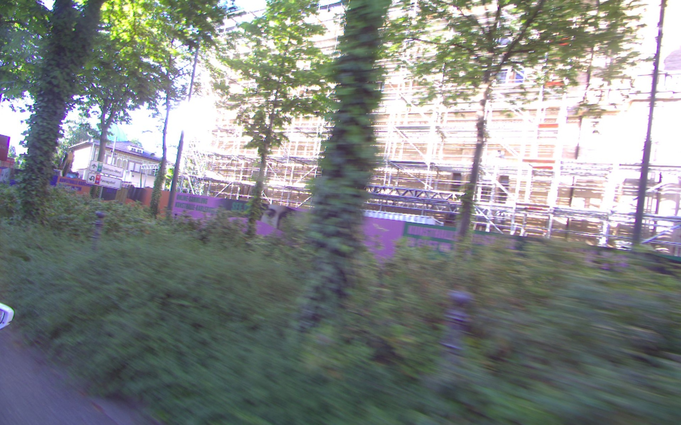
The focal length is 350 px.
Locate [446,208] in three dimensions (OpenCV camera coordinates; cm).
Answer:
(635, -82, 2130)

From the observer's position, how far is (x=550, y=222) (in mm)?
17496

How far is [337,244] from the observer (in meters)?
2.70

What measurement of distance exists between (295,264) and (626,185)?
55.3 feet

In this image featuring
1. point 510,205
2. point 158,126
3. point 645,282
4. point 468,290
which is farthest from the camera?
point 510,205

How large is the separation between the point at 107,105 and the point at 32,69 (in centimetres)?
1433

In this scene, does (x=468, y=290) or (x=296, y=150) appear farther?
(x=296, y=150)

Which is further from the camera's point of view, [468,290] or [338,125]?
[468,290]

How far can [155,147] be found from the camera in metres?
14.2

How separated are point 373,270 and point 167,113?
1339 centimetres

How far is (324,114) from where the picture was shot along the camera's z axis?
2828 millimetres

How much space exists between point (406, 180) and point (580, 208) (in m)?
9.51

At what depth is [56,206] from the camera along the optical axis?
8.42 m

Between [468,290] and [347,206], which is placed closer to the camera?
[347,206]

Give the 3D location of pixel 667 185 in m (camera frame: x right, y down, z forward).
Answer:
(14.03, -1.53, 15.07)

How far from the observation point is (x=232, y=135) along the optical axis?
96.1 feet

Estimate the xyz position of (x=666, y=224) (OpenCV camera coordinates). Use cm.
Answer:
(1386, 10, 1496)

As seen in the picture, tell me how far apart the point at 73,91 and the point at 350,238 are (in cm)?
638

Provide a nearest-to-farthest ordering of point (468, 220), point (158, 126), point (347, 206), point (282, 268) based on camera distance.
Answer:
point (347, 206), point (282, 268), point (468, 220), point (158, 126)

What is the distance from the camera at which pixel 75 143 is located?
256ft

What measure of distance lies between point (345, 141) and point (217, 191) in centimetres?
2728

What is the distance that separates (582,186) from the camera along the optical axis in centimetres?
1749

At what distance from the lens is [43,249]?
450 centimetres
